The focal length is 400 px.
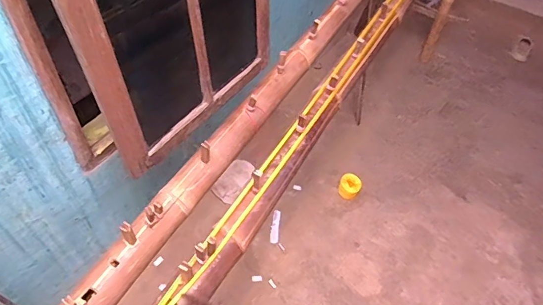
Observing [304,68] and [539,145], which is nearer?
[304,68]

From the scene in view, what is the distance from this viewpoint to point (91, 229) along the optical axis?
119.1cm

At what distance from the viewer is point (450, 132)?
2.06 meters

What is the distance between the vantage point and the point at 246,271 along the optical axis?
4.933ft

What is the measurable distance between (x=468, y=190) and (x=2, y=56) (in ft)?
6.09

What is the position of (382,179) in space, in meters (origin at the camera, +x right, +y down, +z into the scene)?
(0.501, 0.119, 1.847)

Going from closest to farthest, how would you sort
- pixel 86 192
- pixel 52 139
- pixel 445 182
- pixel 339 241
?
pixel 52 139, pixel 86 192, pixel 339 241, pixel 445 182

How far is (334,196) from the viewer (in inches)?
69.26

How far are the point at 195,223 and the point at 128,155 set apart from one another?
0.74 metres

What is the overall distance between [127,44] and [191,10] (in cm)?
31.4

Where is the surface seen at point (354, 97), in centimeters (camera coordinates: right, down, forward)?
(41.8, -28.0, 203.9)

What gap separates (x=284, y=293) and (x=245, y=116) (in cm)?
90.0

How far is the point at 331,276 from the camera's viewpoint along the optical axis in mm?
1563

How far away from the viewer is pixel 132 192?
124.2 centimetres

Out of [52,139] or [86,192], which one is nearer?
[52,139]

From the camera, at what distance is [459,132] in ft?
6.77

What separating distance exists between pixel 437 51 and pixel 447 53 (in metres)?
0.07

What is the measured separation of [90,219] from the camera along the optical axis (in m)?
1.16

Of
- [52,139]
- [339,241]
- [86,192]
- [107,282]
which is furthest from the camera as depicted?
[339,241]

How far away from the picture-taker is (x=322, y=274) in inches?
61.66

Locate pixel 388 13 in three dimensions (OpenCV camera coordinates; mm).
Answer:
(310, -371, 1069)

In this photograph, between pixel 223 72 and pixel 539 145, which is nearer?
pixel 223 72

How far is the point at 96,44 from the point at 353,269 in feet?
4.15
